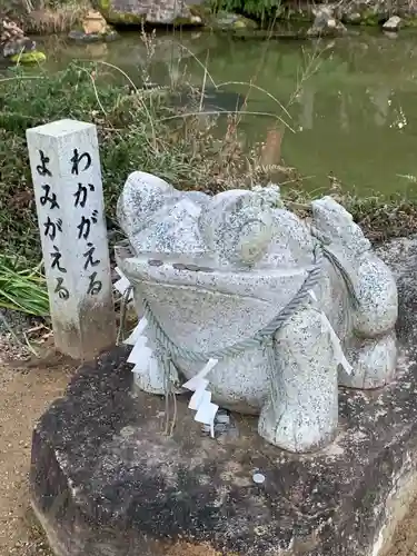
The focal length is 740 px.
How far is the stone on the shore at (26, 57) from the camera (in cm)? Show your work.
Edge pixels: (10, 59), (45, 56)
Real size ≈ 33.8 cm
Size in pixels = √((45 − 10)² + (59 − 56)²) = 35 px
Distance = focal length × real size ÷ size in pixels = 740 × 33.8 ÷ 35 = 714.6 cm
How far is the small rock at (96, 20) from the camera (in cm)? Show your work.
Edge pixels: (93, 9), (93, 34)
Real size ≈ 30.8 cm
Size in pixels = 34 − 9 = 25 px
Distance = focal length × real size ÷ size in pixels = 740 × 30.8 ÷ 25 = 911.7 cm
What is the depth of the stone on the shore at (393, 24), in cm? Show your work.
Edge pixels: (382, 24), (400, 24)
Real size ≈ 22.3 cm
Size in pixels = 400 − 382 = 18 px
Distance = focal length × real size ÷ size in pixels = 740 × 22.3 ÷ 18 = 916.8 cm
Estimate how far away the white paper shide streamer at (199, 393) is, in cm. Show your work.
Edge pixels: (211, 358), (212, 438)
Real size ≈ 15.8 cm
Size in pixels = √((212 − 211)² + (438 − 358)²) = 80 px
Distance = focal length × real size ÷ size in pixels = 740 × 15.8 ÷ 80 = 146.2 cm
